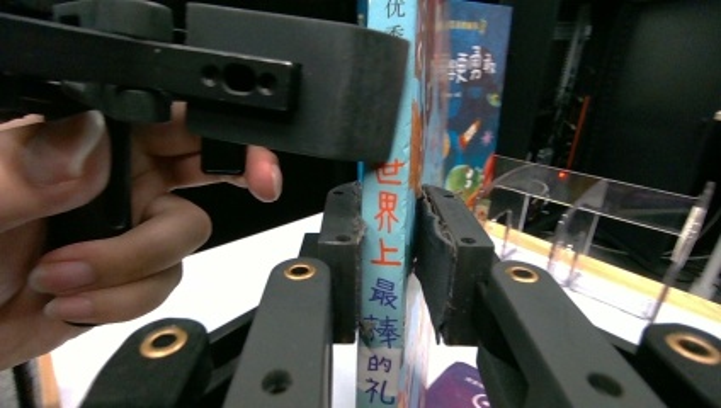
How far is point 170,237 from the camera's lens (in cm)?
13.2

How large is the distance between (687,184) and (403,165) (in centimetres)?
169.8

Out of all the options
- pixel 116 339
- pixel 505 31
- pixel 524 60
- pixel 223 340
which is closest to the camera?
pixel 223 340

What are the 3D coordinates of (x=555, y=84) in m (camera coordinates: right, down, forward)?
(0.968, -0.593, 1.821)

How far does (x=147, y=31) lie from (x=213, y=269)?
40.5 cm

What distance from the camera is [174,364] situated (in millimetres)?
52

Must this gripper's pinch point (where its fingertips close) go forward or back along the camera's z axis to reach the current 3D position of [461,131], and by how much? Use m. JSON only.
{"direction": "forward", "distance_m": 0.308}

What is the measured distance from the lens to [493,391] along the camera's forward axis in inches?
2.63

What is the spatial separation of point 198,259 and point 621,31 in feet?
6.53

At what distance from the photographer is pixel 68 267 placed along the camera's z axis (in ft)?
0.38

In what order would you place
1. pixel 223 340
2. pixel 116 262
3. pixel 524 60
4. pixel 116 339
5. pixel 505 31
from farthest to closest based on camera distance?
pixel 524 60
pixel 505 31
pixel 116 339
pixel 116 262
pixel 223 340

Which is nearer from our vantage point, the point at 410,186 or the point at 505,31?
the point at 410,186

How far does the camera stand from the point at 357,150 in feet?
0.28

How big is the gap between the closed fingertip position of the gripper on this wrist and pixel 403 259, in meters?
0.03

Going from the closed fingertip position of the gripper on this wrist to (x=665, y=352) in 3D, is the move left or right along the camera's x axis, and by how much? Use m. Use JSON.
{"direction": "right", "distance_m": 0.036}

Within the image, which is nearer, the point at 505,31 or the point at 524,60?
the point at 505,31

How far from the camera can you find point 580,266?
449 mm

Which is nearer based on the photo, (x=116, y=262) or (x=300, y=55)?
(x=300, y=55)

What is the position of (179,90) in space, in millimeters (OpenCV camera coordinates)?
(-39, -25, 80)

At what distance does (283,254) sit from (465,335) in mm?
423

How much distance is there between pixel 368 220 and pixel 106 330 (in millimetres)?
376

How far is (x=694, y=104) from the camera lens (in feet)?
4.30

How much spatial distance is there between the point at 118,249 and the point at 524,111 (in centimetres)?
165.9

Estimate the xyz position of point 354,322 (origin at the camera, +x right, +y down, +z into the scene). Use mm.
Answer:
(-1, 25, 79)

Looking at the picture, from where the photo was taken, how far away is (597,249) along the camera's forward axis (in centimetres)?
180.9

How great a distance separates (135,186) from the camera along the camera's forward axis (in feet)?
0.47

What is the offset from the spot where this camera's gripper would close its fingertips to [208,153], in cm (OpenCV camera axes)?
(-7.2, -2.7, 4.1)
